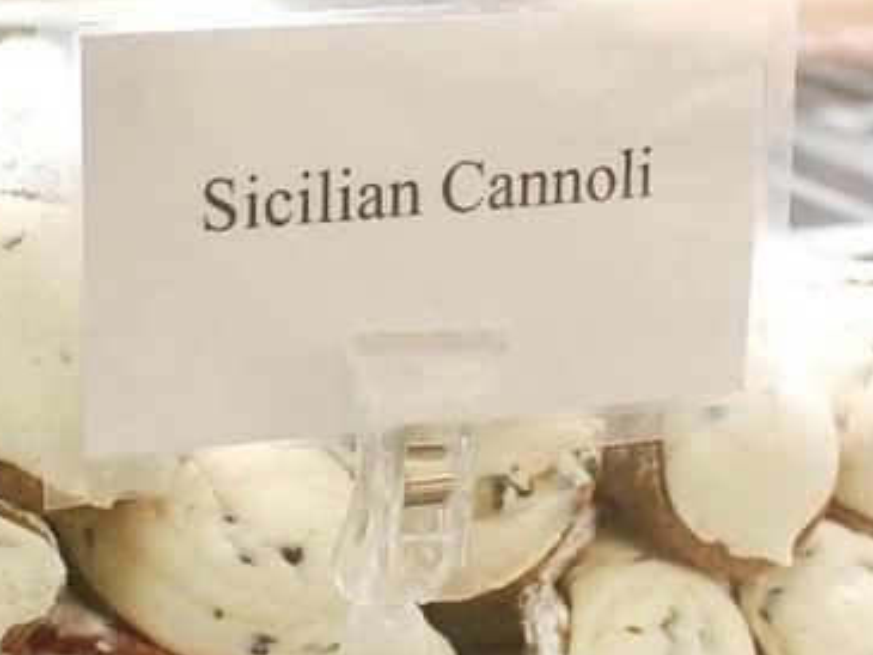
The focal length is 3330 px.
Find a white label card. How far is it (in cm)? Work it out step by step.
Location: (414, 211)
Edge pixels: (84, 254), (764, 168)
Size in pixels = sqrt((764 - 84)^2 + (254 - 168)^2) = 685 px
Real size ≈ 9.3 cm
Depth = focal length * real size / size in pixels = 3330 * 9.3 / 685 = 45.2 cm
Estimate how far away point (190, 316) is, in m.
0.447
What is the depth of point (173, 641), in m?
0.498
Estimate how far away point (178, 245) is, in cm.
44.3
